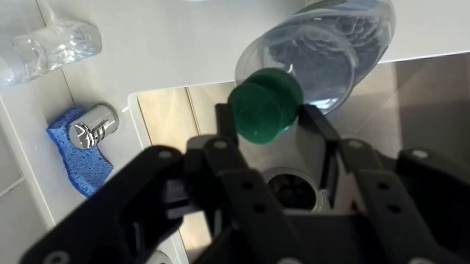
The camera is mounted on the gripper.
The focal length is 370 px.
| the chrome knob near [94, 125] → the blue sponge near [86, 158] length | 5.8 cm. |
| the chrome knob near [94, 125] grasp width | 4.1 cm. |
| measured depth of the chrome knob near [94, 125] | 47.4 cm. |
